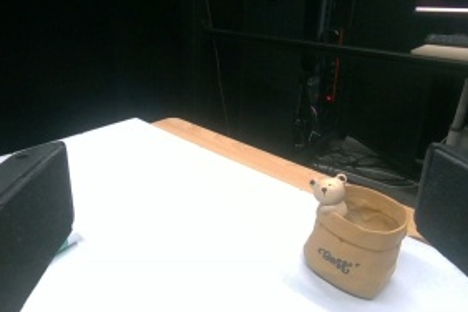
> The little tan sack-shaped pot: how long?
I'd put the little tan sack-shaped pot at 9.8 cm.
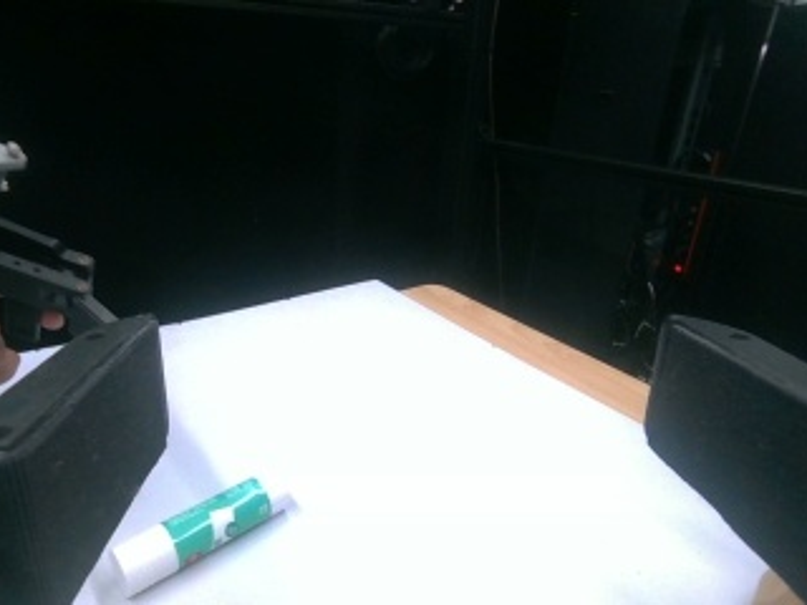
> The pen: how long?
I'd put the pen at 8.4 cm.
